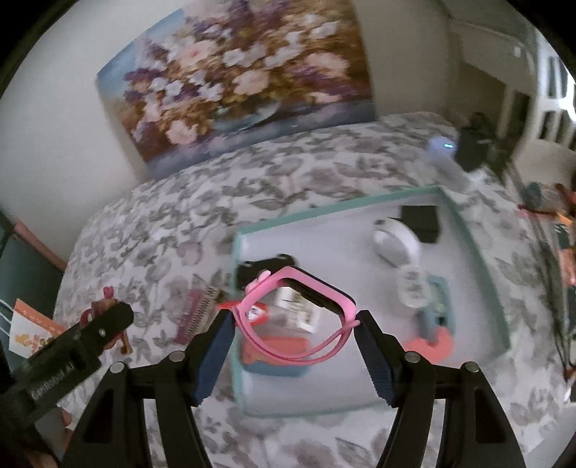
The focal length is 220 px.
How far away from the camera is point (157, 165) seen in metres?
0.49

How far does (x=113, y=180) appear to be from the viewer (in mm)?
558

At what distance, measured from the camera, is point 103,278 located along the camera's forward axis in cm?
38.5

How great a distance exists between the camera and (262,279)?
0.408ft

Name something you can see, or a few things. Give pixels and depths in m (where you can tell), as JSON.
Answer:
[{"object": "black adapter", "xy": [421, 223], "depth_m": 0.228}, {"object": "pink smartwatch", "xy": [302, 313], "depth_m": 0.211}, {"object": "floral painting", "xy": [237, 79], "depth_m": 0.339}, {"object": "toy dog", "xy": [103, 306]}, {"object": "clear jar", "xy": [412, 286]}, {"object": "tray", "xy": [478, 259], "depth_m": 0.193}]

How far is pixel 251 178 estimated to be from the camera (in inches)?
15.44

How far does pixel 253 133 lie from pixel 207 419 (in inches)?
20.92

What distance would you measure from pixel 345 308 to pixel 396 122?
47.3 centimetres

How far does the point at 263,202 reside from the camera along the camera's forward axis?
1.145ft

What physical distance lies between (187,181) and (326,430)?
0.54 meters

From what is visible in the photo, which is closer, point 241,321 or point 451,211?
point 241,321

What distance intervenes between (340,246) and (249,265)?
0.12 meters

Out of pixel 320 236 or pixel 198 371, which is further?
pixel 320 236

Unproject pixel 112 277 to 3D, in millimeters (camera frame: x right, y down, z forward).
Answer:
(-403, 53, 375)

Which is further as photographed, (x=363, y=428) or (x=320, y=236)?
(x=320, y=236)

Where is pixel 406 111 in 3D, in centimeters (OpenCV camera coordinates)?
(29.2, -36.3, 42.5)

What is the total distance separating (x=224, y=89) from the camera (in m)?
0.36

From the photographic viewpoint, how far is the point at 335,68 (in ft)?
1.05
